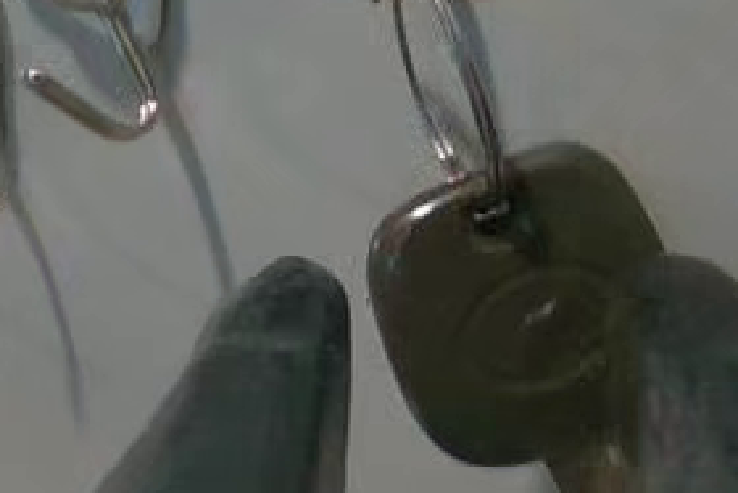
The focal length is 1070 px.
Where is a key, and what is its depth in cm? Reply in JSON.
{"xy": [491, 307], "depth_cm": 11.6}
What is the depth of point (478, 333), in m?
0.116
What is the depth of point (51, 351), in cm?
21.8
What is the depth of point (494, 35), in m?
0.118
